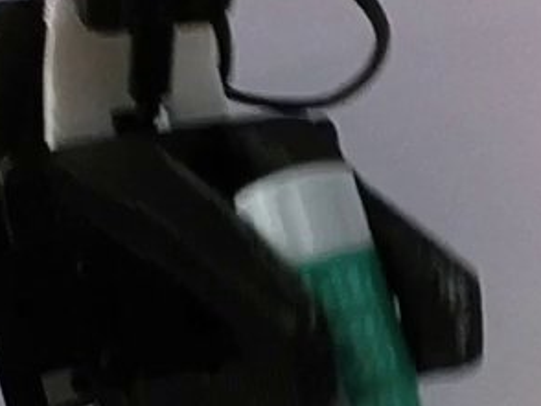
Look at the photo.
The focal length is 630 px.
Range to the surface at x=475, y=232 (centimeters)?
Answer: 58.6 centimetres, roughly.
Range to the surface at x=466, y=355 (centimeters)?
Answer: 9.4 centimetres, roughly.
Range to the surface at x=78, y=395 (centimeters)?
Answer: 14.7 centimetres, roughly.
